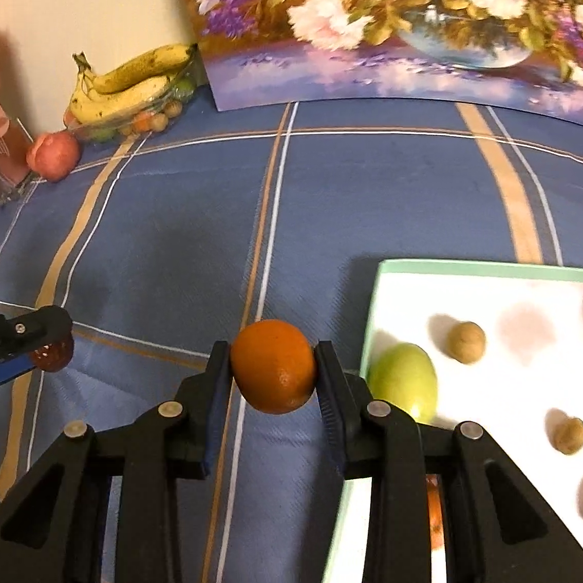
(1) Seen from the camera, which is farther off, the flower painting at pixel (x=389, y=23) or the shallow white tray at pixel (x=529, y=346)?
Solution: the flower painting
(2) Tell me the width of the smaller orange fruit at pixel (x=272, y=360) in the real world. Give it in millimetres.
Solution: approximately 28 millimetres
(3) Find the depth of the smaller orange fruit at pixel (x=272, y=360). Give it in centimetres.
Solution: approximately 10.1 centimetres
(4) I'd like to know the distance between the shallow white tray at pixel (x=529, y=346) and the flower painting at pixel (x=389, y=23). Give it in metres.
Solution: approximately 0.321 metres
